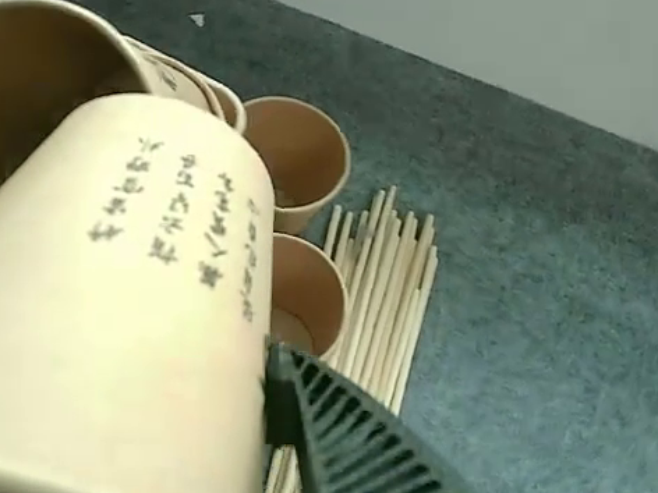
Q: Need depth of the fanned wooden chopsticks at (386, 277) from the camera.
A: From where the picture was taken, the fanned wooden chopsticks at (386, 277) is about 41.9 cm away.
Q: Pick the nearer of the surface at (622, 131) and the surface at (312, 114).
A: Of the surface at (622, 131) and the surface at (312, 114), the camera is closer to the surface at (312, 114).
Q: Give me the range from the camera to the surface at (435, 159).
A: Along the camera's viewing axis, the surface at (435, 159) is 48.3 cm out.
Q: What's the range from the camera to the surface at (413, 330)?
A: The surface at (413, 330) has a depth from the camera of 40.9 cm.
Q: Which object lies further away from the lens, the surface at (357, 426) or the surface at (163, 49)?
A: Between the surface at (357, 426) and the surface at (163, 49), the object deeper in the scene is the surface at (163, 49).
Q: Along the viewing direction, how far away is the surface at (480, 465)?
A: In camera coordinates, the surface at (480, 465) has a depth of 38.7 cm.
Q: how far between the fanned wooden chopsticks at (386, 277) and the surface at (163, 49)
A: The real-world distance between the fanned wooden chopsticks at (386, 277) and the surface at (163, 49) is approximately 24.0 cm.
